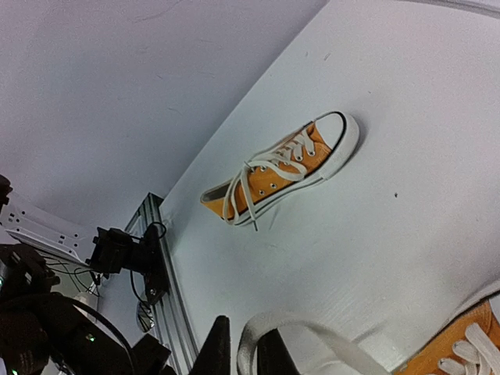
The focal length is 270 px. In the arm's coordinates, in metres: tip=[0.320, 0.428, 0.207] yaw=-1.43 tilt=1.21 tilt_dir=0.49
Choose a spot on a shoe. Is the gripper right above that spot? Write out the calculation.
Shoe: pixel (302, 160)
Going straight down, the gripper lands at: (385, 326)
Gap right in the image ≈ -0.046 m
Gap up in the image ≈ 0.210 m
Image right, in the arm's axes = (cos(yaw), sin(yaw)) = (cos(-1.43), sin(-1.43)) = (0.140, -0.990)
Image up, in the arm's axes = (-sin(yaw), cos(yaw)) = (0.990, 0.140)
Move = gap right × image right + gap up × image up = -0.046 × (0.140, -0.990) + 0.210 × (0.990, 0.140) = (0.201, 0.075) m
New position = tip + move = (0.320, 0.428) + (0.201, 0.075) = (0.521, 0.503) m
Length of the move = √(0.201² + 0.075²) = 0.215 m
Lined up (within 0.02 m)? 0.215 ≥ 0.02, so no
